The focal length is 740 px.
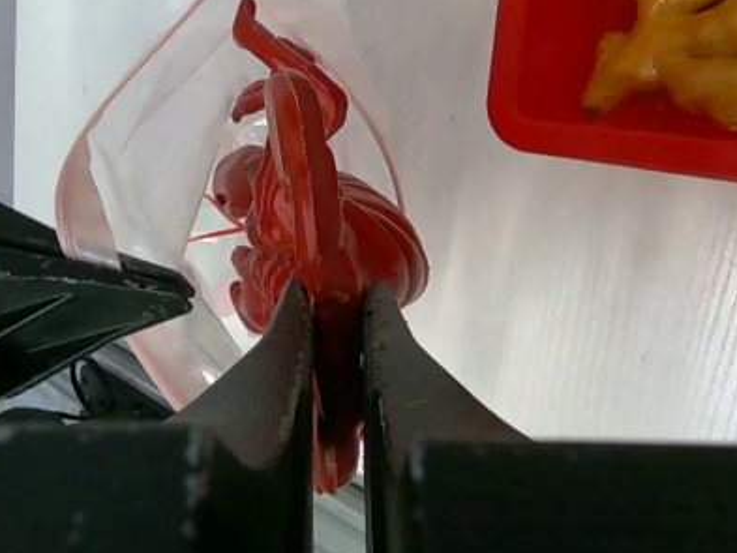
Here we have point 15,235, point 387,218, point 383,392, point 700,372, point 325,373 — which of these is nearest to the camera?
point 383,392

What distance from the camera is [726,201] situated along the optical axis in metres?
0.321

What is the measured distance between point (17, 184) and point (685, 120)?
2.189 ft

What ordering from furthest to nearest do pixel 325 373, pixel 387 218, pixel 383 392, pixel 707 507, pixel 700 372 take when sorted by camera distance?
pixel 700 372, pixel 387 218, pixel 325 373, pixel 383 392, pixel 707 507

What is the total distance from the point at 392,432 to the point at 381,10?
37.5 centimetres

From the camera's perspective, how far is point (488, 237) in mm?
400

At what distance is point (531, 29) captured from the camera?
29.1cm

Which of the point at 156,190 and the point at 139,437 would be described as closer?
the point at 139,437

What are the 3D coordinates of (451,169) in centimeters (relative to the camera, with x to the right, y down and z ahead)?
(4.6, -6.0, 40.8)

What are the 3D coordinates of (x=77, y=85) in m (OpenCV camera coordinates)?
(-0.259, -0.171, 0.636)

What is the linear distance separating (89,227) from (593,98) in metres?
0.212

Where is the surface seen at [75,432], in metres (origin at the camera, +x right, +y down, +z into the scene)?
(-0.014, 0.008, 0.036)

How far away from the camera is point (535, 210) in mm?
379

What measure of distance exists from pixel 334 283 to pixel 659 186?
250mm

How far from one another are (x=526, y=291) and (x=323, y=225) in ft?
0.878

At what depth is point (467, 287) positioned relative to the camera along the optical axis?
0.413m

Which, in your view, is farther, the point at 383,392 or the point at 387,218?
the point at 387,218

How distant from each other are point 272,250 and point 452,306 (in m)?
0.274

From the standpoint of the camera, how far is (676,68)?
29.2 centimetres

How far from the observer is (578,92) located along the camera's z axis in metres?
0.317

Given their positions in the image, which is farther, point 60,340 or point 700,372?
point 700,372

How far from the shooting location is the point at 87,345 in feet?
0.823

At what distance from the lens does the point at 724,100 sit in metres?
0.277
